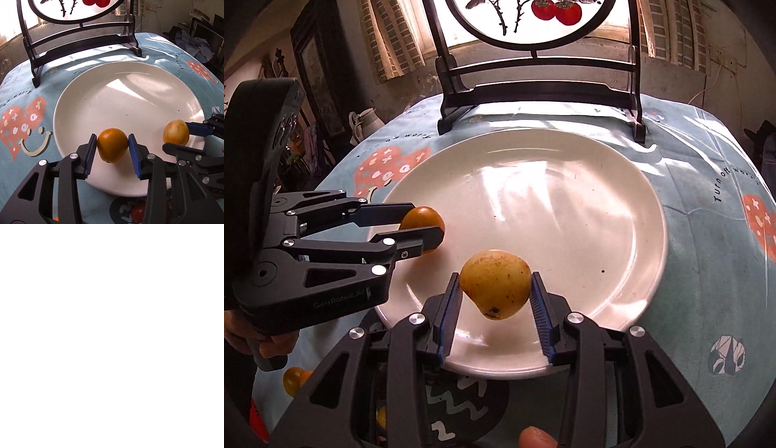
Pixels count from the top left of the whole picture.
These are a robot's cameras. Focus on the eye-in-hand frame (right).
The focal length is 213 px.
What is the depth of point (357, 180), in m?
0.299
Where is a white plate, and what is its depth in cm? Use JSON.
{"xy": [552, 207], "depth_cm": 18.8}
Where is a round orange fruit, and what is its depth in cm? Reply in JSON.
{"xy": [423, 217], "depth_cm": 15.9}
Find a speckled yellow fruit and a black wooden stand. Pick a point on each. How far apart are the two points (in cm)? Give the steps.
Speckled yellow fruit: at (495, 293), depth ≈ 9.7 cm
Black wooden stand: at (535, 89), depth ≈ 31.5 cm
Gap in the image plane ≈ 27.8 cm
Depth gap = 31.5 - 9.7 = 21.8 cm
Total distance = √(gap in the image plane² + depth gap²) = √(27.8² + 21.8²) = 35.3 cm
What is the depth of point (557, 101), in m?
0.314
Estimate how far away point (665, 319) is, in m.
0.105
